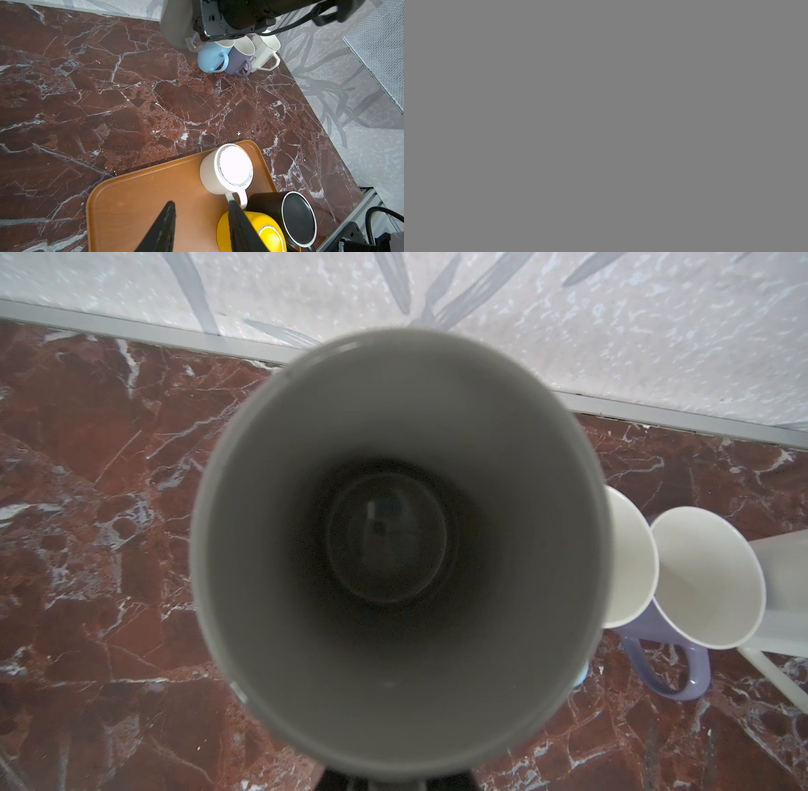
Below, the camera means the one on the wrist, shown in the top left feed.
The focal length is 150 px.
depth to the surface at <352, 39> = 44.5 cm
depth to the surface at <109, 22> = 39.5 cm
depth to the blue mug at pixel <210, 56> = 39.0 cm
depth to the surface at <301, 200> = 27.2 cm
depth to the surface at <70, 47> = 33.0 cm
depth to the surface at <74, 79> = 30.7 cm
